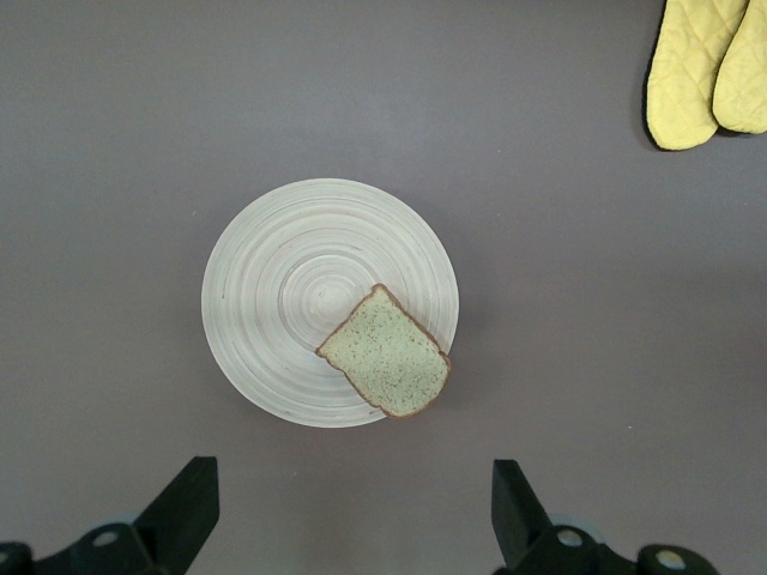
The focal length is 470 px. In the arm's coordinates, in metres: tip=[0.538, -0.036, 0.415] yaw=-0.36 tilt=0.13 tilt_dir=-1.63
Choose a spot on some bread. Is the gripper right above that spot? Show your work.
Bread: pixel (386, 352)
Spot straight below the gripper: (365, 274)
Offset right in the picture ≈ 0.023 m
Offset up in the picture ≈ -0.089 m
Picture right, in the arm's axes = (cos(yaw), sin(yaw)) = (cos(-0.36), sin(-0.36)) = (0.936, -0.352)
Picture up, in the arm's axes = (-sin(yaw), cos(yaw)) = (0.352, 0.936)
Move = offset right * picture right + offset up * picture up = 0.023 * (0.936, -0.352) + (-0.089) * (0.352, 0.936) = (-0.010, -0.091) m
Goal = tip + move = (0.538, -0.036) + (-0.010, -0.091) = (0.528, -0.127) m
Length of the move = sqrt((-0.010)^2 + (-0.091)^2) = 0.092 m
Lined up (within 0.02 m)? 0.092 >= 0.02, so no
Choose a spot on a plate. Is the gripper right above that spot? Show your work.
Plate: pixel (277, 301)
Spot straight below the gripper: (365, 274)
Offset right in the picture ≈ -0.108 m
Offset up in the picture ≈ -0.030 m
Picture right, in the arm's axes = (cos(yaw), sin(yaw)) = (cos(-0.36), sin(-0.36)) = (0.936, -0.352)
Picture up, in the arm's axes = (-sin(yaw), cos(yaw)) = (0.352, 0.936)
Move = offset right * picture right + offset up * picture up = -0.108 * (0.936, -0.352) + (-0.030) * (0.352, 0.936) = (-0.112, 0.010) m
Goal = tip + move = (0.538, -0.036) + (-0.112, 0.010) = (0.426, -0.026) m
Length of the move = sqrt((-0.112)^2 + 0.010^2) = 0.112 m
Lined up (within 0.02 m)? 0.112 >= 0.02, so no
